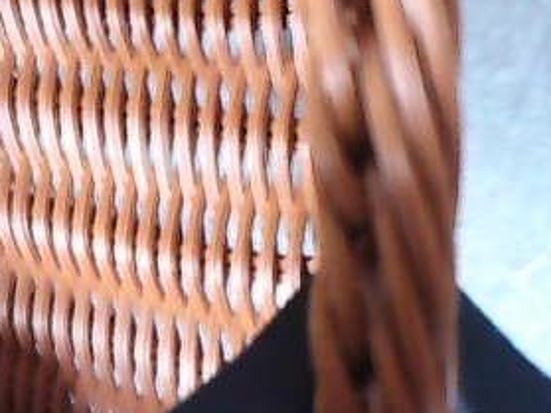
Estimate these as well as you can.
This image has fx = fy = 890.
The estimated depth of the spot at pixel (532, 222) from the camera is 286mm.
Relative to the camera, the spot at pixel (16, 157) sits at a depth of 212mm.
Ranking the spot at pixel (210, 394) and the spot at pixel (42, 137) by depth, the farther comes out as the spot at pixel (42, 137).
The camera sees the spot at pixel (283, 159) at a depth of 173mm.
